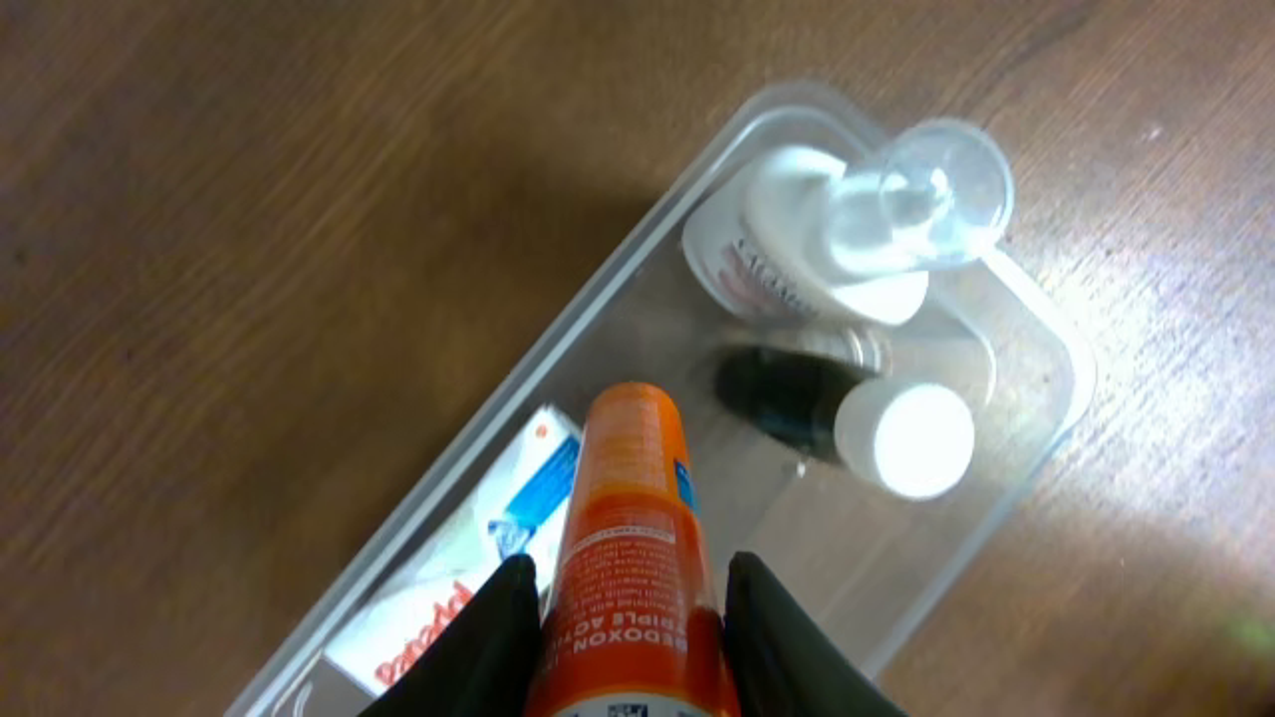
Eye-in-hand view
If the white cap at (x=905, y=421) rolls and bumps the orange tube at (x=630, y=658), does the orange tube at (x=630, y=658) get pushed right or left as the camera sees it?
Answer:
left
If you're looking at the orange tube at (x=630, y=658) in the image and want to look at the white cap at (x=905, y=421) next, which way do you shift your gaze, left or right?
Answer:
right
If the rule is 'grab the white cap at (x=905, y=421) unless it is closer to the camera than the orange tube at (x=630, y=658)', should the white cap at (x=905, y=421) be grabbed?
Answer:
yes
If this photo were flipped upside down, would the orange tube at (x=630, y=658) appear below the white cap at (x=905, y=421)?
Answer:
no
